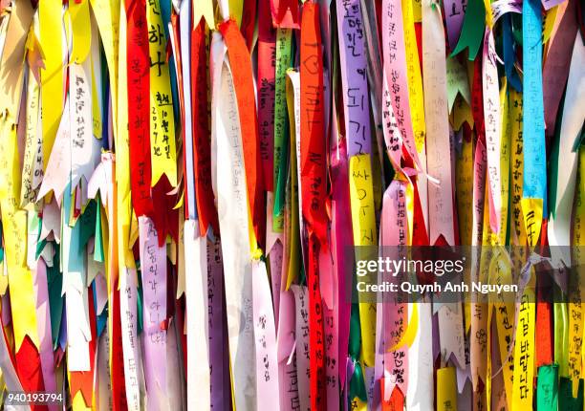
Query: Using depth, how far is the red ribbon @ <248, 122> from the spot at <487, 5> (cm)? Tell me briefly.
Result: Roughly 41 centimetres.
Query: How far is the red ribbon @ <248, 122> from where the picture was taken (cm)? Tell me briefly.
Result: I'd say 149 centimetres.
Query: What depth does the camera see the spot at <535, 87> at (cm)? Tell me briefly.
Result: About 142 centimetres.
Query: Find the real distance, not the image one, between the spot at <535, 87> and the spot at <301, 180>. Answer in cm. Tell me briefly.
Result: My estimate is 38 centimetres.
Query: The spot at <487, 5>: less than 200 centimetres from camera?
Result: yes
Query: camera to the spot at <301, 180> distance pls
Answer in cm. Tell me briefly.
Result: The depth is 146 centimetres.
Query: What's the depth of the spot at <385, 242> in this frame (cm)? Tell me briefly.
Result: It's 144 centimetres away.
